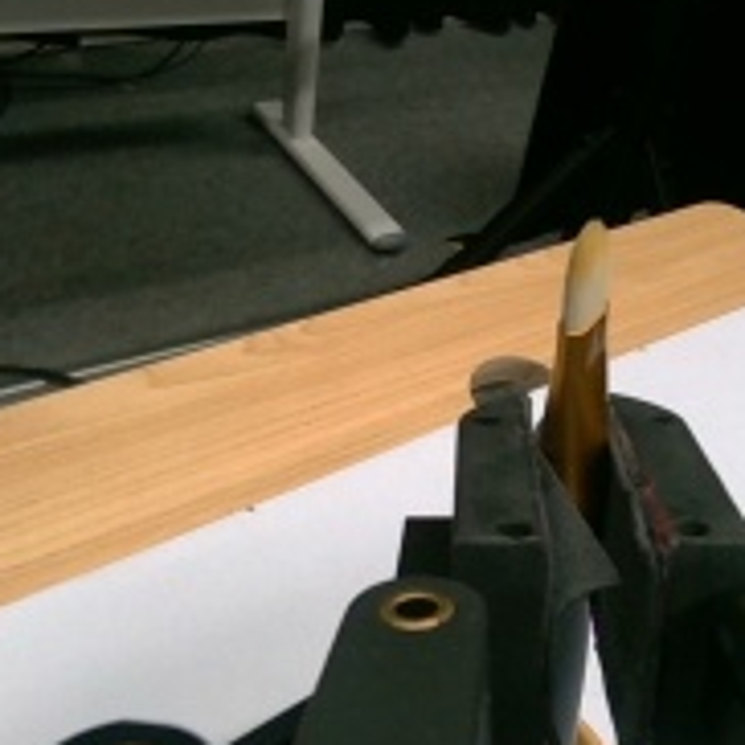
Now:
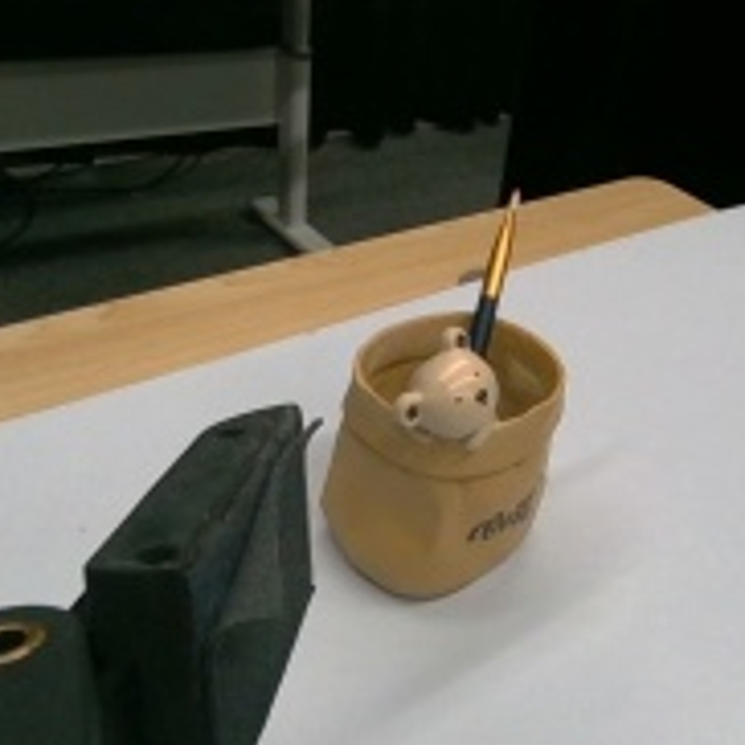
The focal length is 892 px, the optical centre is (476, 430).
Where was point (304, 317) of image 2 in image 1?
[264, 445]
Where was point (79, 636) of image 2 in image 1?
on the gripper
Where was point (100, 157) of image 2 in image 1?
[87, 38]
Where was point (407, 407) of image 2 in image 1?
out of view
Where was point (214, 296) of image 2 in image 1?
[142, 404]
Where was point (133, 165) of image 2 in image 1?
[124, 50]
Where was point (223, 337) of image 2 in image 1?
[144, 485]
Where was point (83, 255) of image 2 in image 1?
[62, 158]
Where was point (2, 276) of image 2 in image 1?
out of view
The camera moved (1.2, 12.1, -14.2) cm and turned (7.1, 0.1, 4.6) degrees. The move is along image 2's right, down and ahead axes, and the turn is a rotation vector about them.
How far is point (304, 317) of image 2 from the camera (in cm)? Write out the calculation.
Match in image 1: (264, 445)
Lens distortion: small
Without the rotation = (264, 445) rotated by (-7.1, -0.1, -4.6) degrees = (266, 574)
Disparity in y = 574 − 317 = 257 px
Pixels from centre = 574 − 430 = 144 px
Depth = (focal length × move down − pixels from centre × move ahead) ÷ disparity = (892 × 12.1 − 144 × (-14.2)) ÷ 257 = (10793.2 − (-2044.8)) ÷ 257 = 12838 ÷ 257 = 50.0 cm
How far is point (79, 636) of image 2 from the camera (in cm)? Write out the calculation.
Match in image 1: it moves with the camera, so can't triangulate
Estimated depth ≈ 6.7 cm
